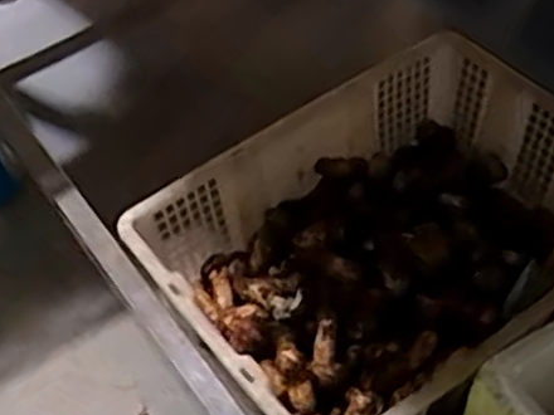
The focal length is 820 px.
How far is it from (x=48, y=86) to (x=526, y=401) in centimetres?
98.1

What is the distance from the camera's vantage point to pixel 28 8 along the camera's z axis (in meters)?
1.371

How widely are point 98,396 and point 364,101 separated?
0.470m

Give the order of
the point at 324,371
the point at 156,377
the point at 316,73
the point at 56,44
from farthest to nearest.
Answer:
the point at 316,73 > the point at 56,44 > the point at 156,377 > the point at 324,371

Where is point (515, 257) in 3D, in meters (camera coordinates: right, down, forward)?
(0.263, 0.055, 0.894)

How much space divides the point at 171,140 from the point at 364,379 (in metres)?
0.953

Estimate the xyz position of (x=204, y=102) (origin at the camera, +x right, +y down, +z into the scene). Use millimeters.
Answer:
(-144, -209, 1639)

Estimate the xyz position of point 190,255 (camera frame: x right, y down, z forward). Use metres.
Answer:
(-0.100, 0.056, 0.948)

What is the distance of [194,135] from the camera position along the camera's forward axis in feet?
5.443

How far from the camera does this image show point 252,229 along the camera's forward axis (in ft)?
3.158

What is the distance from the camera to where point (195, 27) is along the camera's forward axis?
1.600m

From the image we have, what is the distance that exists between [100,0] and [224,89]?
290mm

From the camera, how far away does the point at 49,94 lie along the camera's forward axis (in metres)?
1.333

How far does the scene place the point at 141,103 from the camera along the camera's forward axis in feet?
5.436

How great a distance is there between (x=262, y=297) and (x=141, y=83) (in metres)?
0.904

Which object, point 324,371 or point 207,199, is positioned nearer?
point 324,371

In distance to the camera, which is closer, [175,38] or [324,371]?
[324,371]

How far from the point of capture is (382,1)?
1353 mm

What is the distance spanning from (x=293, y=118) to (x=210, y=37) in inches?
28.01

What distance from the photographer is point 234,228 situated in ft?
3.177

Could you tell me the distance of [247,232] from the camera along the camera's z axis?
0.967 metres

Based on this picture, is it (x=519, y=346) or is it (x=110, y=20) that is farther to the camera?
(x=110, y=20)

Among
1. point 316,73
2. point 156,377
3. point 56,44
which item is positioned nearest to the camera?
point 156,377
